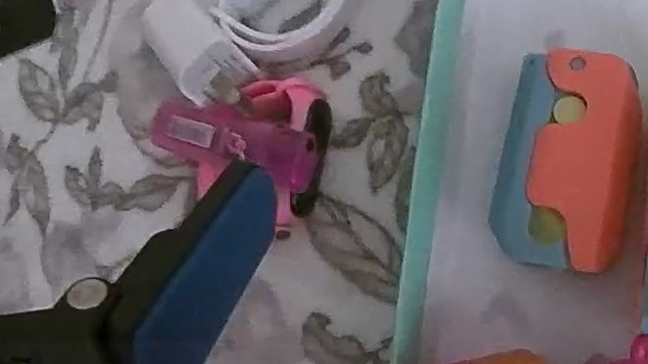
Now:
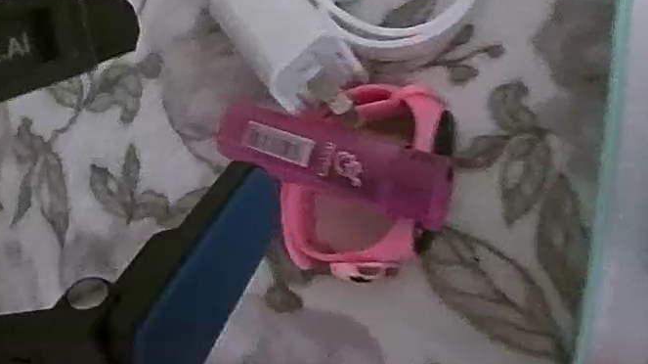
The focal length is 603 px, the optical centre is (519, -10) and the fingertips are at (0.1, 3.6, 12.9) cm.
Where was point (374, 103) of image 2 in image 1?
[265, 96]
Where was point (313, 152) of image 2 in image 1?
[214, 135]
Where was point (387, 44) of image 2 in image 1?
[270, 47]
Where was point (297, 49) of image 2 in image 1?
[196, 53]
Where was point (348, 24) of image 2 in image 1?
[243, 33]
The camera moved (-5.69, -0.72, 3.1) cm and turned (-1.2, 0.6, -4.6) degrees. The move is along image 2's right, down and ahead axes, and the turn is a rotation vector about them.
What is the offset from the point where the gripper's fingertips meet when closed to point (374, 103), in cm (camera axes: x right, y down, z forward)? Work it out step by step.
In image 1: (265, 96)
Lens distortion: too large to triangulate
Estimated depth ≈ 18.1 cm
Right of the camera ≈ -4.5 cm
Down from the camera ≈ 3.5 cm
Offset = (right, down, depth) - fingertips = (-4.5, 3.5, 18.1) - (0.1, 3.6, 12.9) = (-4.6, -0.1, 5.2) cm
Between the fingers? no
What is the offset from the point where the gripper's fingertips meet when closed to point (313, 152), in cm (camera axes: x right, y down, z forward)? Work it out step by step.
In image 1: (214, 135)
Lens distortion: too large to triangulate
Estimated depth ≈ 16.2 cm
Right of the camera ≈ -6.0 cm
Down from the camera ≈ 4.7 cm
Offset = (right, down, depth) - fingertips = (-6.0, 4.7, 16.2) - (0.1, 3.6, 12.9) = (-6.1, 1.1, 3.3) cm
Between the fingers? no
